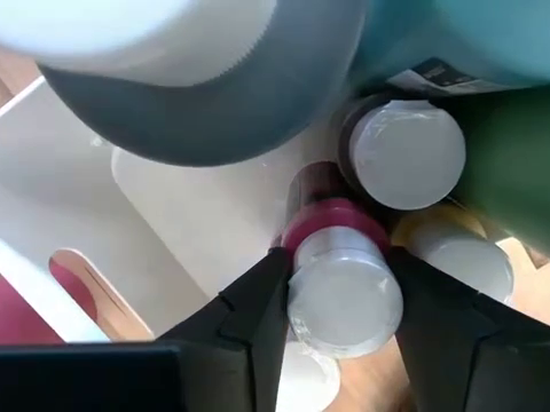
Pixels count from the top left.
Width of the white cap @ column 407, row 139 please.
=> 2.7 cm
